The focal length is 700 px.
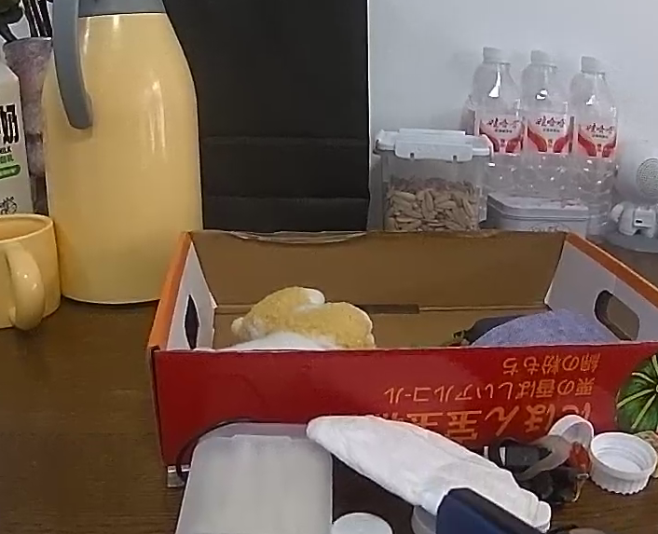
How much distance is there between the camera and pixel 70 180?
1.807 feet

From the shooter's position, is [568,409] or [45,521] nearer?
[45,521]

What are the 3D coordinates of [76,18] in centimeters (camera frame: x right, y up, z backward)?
(-18.3, 19.1, -47.7)

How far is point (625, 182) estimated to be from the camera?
2.650ft

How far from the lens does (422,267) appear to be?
577mm

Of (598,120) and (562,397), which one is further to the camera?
(598,120)

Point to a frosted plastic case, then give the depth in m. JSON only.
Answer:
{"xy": [254, 517], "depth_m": 0.265}

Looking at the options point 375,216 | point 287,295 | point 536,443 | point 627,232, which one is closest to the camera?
point 536,443

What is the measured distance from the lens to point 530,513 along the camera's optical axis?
301 mm

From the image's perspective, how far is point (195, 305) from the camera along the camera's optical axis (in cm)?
47.6

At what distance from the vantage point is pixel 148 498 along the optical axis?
0.332m

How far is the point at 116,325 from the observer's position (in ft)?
1.765

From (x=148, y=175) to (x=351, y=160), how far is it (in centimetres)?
22.6

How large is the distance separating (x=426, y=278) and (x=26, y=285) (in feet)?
1.051

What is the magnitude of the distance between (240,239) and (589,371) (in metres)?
0.295

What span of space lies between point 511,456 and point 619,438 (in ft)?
0.238

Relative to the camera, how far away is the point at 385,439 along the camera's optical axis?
0.324 m

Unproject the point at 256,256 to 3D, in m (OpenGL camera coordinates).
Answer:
(-0.058, 0.008, -0.556)
